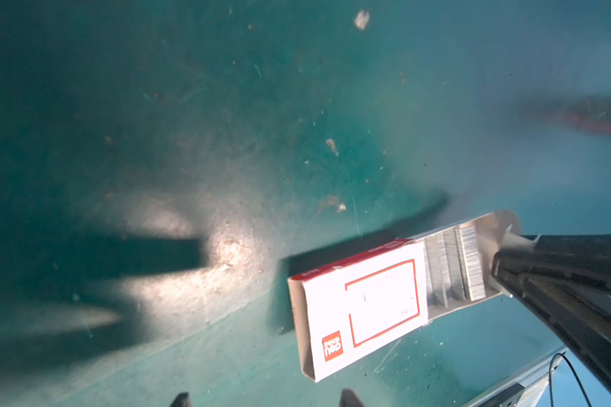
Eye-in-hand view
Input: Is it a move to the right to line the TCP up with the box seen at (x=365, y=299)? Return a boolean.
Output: True
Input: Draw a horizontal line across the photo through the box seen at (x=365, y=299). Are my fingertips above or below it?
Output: Below.
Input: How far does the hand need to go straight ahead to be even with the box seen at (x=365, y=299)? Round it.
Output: 2 inches.
